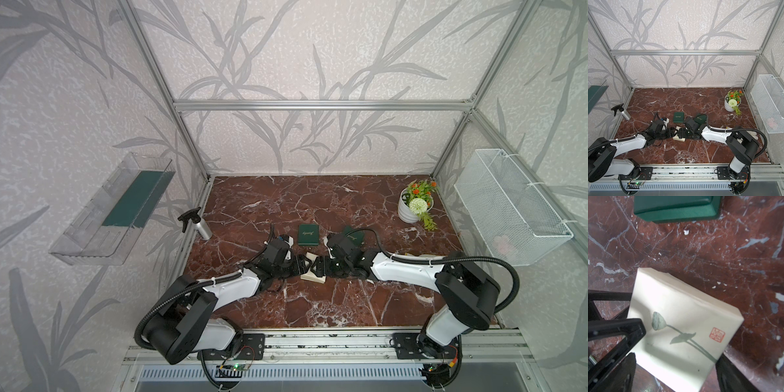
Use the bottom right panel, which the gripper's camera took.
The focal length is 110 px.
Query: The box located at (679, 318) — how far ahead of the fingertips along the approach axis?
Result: About 0.008 m
